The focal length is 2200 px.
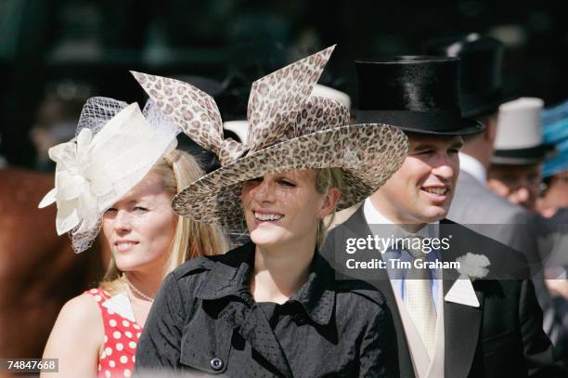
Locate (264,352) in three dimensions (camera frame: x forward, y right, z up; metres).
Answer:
(5.96, -0.05, -0.44)

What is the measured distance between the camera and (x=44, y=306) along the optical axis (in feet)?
32.2

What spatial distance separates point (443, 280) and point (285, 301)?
1047mm

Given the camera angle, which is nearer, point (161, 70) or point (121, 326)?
point (121, 326)

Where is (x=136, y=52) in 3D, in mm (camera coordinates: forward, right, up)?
(22047, -1471, 1364)

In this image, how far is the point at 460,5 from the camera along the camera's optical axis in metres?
21.8

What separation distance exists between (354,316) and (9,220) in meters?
4.12

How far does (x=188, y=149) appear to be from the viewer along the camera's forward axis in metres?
8.43

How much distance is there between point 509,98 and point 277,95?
493cm

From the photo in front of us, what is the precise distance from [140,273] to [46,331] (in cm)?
242

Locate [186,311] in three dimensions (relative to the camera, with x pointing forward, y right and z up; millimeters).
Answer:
(6148, -273, -342)

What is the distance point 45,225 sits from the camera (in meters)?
10.00

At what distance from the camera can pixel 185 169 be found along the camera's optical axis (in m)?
7.50

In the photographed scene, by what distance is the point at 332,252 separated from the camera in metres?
7.01

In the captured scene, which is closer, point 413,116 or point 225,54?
point 413,116

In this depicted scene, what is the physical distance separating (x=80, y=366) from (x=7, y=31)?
471 inches

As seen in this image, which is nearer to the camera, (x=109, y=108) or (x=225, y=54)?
(x=109, y=108)

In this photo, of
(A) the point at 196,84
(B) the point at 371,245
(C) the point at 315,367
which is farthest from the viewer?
(A) the point at 196,84

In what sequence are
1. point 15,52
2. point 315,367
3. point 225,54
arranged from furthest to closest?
point 225,54
point 15,52
point 315,367

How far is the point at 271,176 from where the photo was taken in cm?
620

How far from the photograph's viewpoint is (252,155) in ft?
19.6

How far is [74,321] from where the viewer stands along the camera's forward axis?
6.96 m

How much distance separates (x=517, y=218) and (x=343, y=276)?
2288 mm
